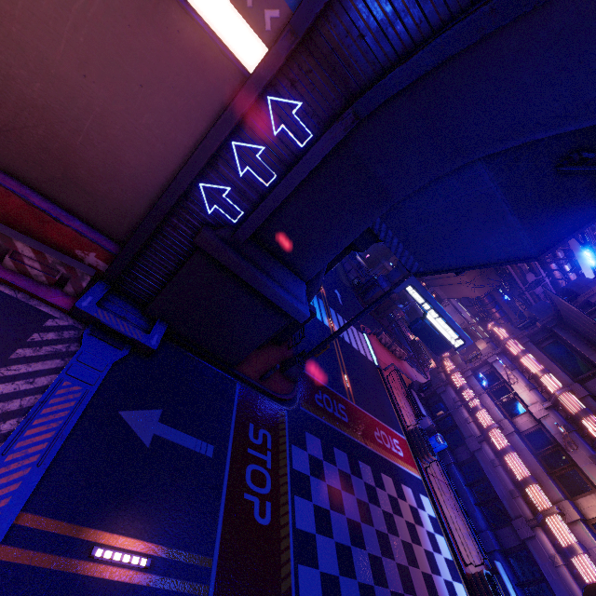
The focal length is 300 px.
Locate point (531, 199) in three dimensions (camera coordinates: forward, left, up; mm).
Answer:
(9008, -7051, 2970)

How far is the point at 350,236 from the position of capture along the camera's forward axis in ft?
31.3

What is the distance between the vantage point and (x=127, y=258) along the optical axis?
9.13 m

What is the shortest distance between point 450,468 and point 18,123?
2794cm

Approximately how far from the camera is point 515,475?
17.9 m

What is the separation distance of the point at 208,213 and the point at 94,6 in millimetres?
4895

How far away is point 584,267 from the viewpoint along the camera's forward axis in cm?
2806

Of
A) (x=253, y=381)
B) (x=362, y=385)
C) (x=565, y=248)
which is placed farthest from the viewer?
(x=565, y=248)

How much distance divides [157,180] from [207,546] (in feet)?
32.0

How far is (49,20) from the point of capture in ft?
21.7

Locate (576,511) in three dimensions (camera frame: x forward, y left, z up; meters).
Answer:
(15.72, -14.71, -11.27)

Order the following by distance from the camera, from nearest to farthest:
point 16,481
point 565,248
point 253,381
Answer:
point 16,481 → point 253,381 → point 565,248

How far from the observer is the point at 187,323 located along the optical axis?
10414 millimetres

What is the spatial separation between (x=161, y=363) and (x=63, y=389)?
9.29ft

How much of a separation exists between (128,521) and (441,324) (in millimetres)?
12837

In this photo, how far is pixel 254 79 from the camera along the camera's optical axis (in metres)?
6.99

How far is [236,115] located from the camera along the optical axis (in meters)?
7.35

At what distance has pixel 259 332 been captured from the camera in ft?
35.6

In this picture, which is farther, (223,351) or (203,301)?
(223,351)

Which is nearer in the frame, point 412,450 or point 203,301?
point 203,301

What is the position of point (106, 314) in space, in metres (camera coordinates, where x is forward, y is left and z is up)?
(8.80, 5.65, -0.48)

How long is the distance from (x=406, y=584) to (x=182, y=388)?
1128 cm

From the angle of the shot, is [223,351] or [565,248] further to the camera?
[565,248]
